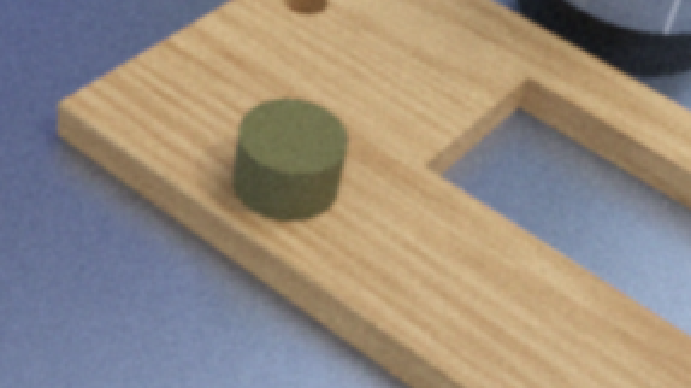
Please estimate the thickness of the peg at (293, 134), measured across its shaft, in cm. 2.3 cm
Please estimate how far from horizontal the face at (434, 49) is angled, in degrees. 0 degrees
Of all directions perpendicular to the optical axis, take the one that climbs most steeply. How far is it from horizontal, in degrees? 45 degrees
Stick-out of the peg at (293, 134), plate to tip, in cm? 1.4 cm
